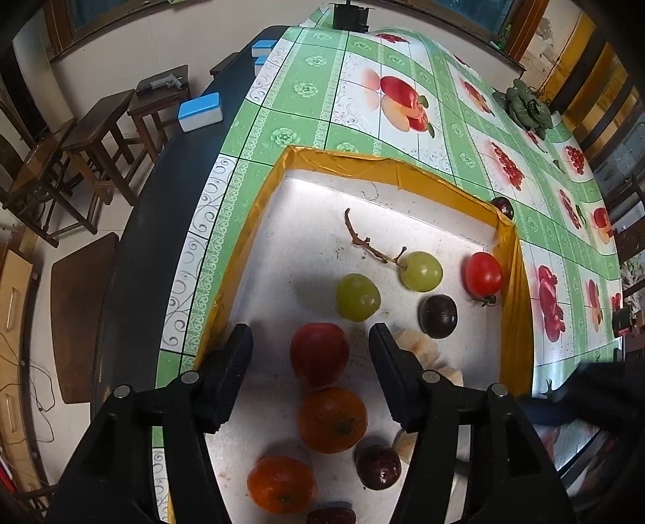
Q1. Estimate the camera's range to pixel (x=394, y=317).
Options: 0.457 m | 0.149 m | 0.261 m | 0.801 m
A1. 0.149 m

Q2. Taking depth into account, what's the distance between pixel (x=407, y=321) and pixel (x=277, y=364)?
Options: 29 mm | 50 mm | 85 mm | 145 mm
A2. 85 mm

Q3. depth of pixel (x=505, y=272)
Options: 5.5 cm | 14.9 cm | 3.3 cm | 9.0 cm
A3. 14.9 cm

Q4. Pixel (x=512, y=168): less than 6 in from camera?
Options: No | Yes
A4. No

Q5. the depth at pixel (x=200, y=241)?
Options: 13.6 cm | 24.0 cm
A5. 13.6 cm

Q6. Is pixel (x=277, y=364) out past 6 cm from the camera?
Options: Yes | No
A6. Yes

